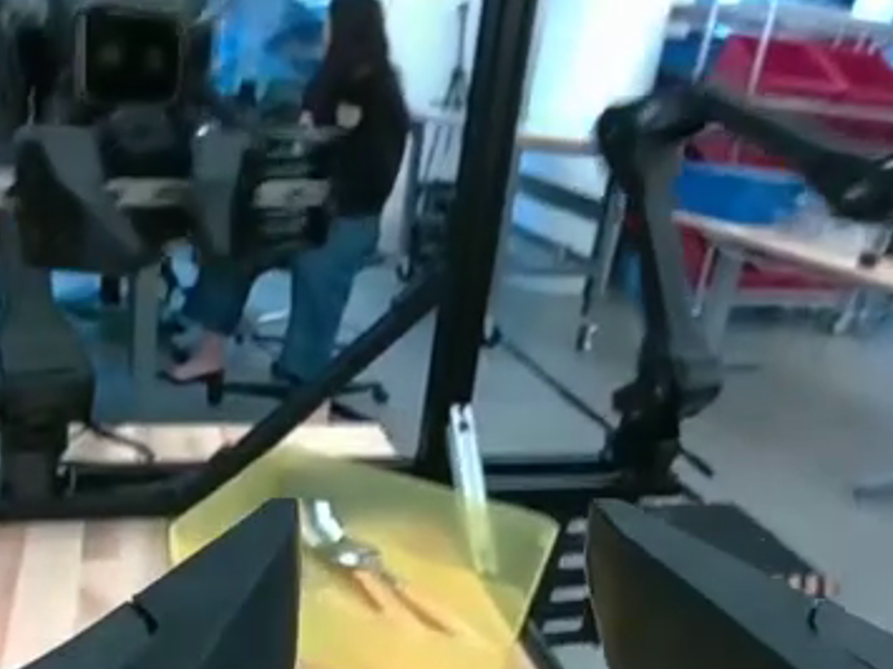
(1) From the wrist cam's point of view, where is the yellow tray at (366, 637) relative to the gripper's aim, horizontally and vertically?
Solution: Move 1.5 centimetres left and 27.7 centimetres down to align with the yellow tray.
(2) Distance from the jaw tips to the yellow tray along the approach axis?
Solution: That'd be 35.2 centimetres.
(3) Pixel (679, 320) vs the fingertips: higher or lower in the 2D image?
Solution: In the 2D image, pixel (679, 320) appears higher than the fingertips.
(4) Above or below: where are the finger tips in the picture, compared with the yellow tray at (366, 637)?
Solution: In the picture, the finger tips are above the yellow tray at (366, 637).
